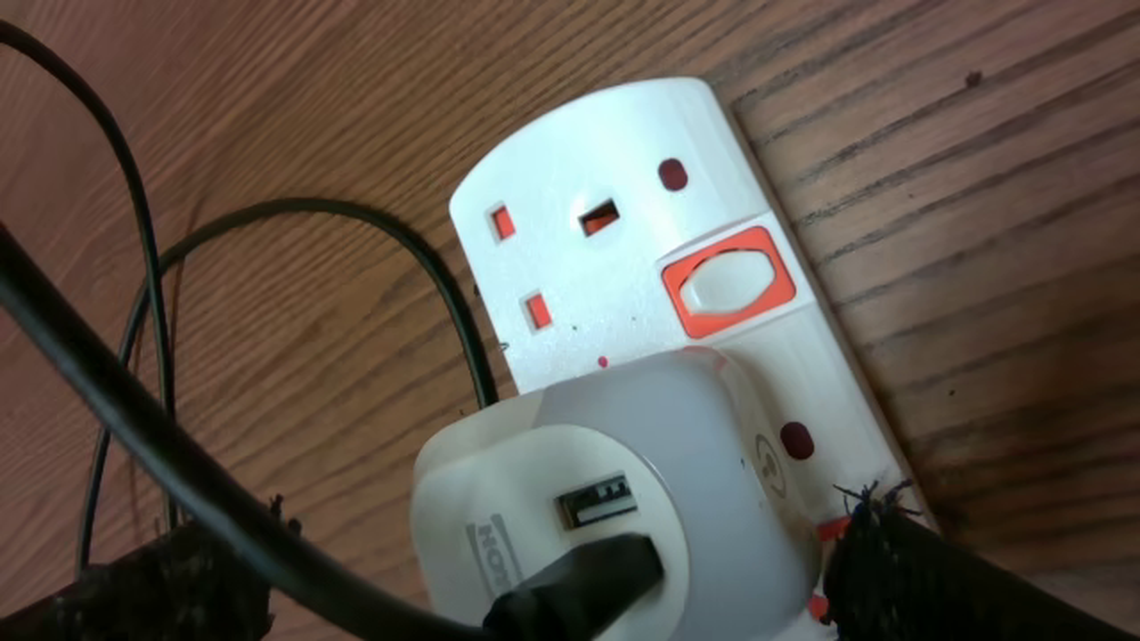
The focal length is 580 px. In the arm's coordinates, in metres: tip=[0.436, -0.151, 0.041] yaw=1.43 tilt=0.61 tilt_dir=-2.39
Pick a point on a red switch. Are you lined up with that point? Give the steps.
Red switch: at (724, 283)
Where the gripper would land if lowered vertically: (563, 530)
Offset right in the image: about 0.019 m
Offset up in the image: about 0.040 m
Image right, in the arm's axes = (cos(yaw), sin(yaw)) = (cos(1.43), sin(1.43)) = (0.140, 0.990)
Image up, in the arm's axes = (-sin(yaw), cos(yaw)) = (-0.990, 0.140)
Move = offset right * image right + offset up * image up = 0.019 * (0.140, 0.990) + 0.040 * (-0.990, 0.140) = (-0.037, 0.024) m
Target = tip + move = (0.436, -0.151) + (-0.037, 0.024) = (0.399, -0.127) m
Length of the move = sqrt((-0.037)^2 + 0.024^2) = 0.044 m
Lined up (within 0.02 m)? 0.044 >= 0.02, so no
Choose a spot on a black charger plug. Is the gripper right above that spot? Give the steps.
Black charger plug: at (579, 588)
Where the gripper would land if lowered vertically: (563, 530)
Offset right in the image: about 0.015 m
Offset up in the image: about 0.004 m
Image right, in the arm's axes = (cos(yaw), sin(yaw)) = (cos(1.43), sin(1.43)) = (0.140, 0.990)
Image up, in the arm's axes = (-sin(yaw), cos(yaw)) = (-0.990, 0.140)
Move = offset right * image right + offset up * image up = 0.015 * (0.140, 0.990) + 0.004 * (-0.990, 0.140) = (-0.002, 0.015) m
Target = tip + move = (0.436, -0.151) + (-0.002, 0.015) = (0.434, -0.136) m
Length of the move = sqrt((-0.002)^2 + 0.015^2) = 0.015 m
Lined up (within 0.02 m)? 0.015 < 0.02, so yes
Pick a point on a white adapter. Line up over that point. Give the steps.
White adapter: at (588, 481)
Where the gripper would land if lowered vertically: (563, 530)
Offset right in the image: about 0.008 m
Offset up in the image: about 0.011 m
Image right, in the arm's axes = (cos(yaw), sin(yaw)) = (cos(1.43), sin(1.43)) = (0.140, 0.990)
Image up, in the arm's axes = (-sin(yaw), cos(yaw)) = (-0.990, 0.140)
Move = offset right * image right + offset up * image up = 0.008 * (0.140, 0.990) + 0.011 * (-0.990, 0.140) = (-0.010, 0.009) m
Target = tip + move = (0.436, -0.151) + (-0.010, 0.009) = (0.426, -0.142) m
Length of the move = sqrt((-0.010)^2 + 0.009^2) = 0.013 m
Lined up to begin with (within 0.02 m)? 0.013 < 0.02, so yes
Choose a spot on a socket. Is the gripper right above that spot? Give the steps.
Socket: at (606, 178)
Where the gripper would land if lowered vertically: (563, 530)
Offset right in the image: about -0.006 m (measured parallel to the ground, though from here the point appears right of the landing spot)
Offset up in the image: about 0.062 m
Image right, in the arm's axes = (cos(yaw), sin(yaw)) = (cos(1.43), sin(1.43)) = (0.140, 0.990)
Image up, in the arm's axes = (-sin(yaw), cos(yaw)) = (-0.990, 0.140)
Move = offset right * image right + offset up * image up = -0.006 * (0.140, 0.990) + 0.062 * (-0.990, 0.140) = (-0.062, 0.003) m
Target = tip + move = (0.436, -0.151) + (-0.062, 0.003) = (0.374, -0.148) m
Length of the move = sqrt((-0.062)^2 + 0.003^2) = 0.062 m
Lined up (within 0.02 m)? 0.062 >= 0.02, so no
